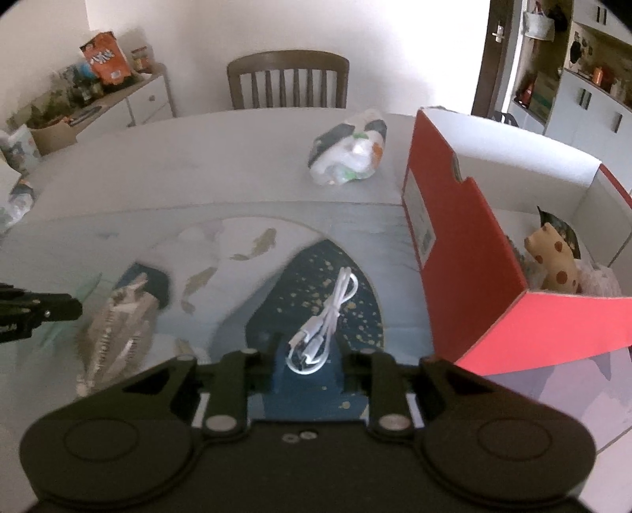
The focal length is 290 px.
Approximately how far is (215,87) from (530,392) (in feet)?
4.29

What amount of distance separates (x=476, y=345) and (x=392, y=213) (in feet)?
0.61

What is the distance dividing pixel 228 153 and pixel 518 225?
15.66 inches

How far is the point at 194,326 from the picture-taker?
0.713 feet

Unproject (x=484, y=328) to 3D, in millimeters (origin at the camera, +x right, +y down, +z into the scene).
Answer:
(92, 30, 132)

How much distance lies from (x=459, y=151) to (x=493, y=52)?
2.94 metres

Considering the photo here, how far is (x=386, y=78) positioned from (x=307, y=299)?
3.620 ft

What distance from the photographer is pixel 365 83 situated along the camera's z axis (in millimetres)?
978

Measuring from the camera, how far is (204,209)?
1.013 ft

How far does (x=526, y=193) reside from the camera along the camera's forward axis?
27.9 cm

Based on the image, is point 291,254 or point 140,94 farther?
point 140,94

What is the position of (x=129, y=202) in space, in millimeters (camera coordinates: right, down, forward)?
(-234, -89, 329)

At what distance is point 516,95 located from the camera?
1890 mm

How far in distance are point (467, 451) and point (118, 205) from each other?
418mm

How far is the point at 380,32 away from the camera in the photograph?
2.626ft

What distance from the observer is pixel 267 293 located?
237mm

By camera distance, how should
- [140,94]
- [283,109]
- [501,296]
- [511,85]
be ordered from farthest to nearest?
[511,85] > [140,94] > [283,109] > [501,296]

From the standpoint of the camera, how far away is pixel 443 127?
23.9cm

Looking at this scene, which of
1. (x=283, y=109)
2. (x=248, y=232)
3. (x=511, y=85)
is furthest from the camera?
(x=511, y=85)

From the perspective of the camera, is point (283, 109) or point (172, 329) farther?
point (283, 109)

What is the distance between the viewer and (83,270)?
0.26 m

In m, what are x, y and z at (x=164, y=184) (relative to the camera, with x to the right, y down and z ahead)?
(-0.192, -0.115, 0.349)

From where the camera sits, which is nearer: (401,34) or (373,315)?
(373,315)
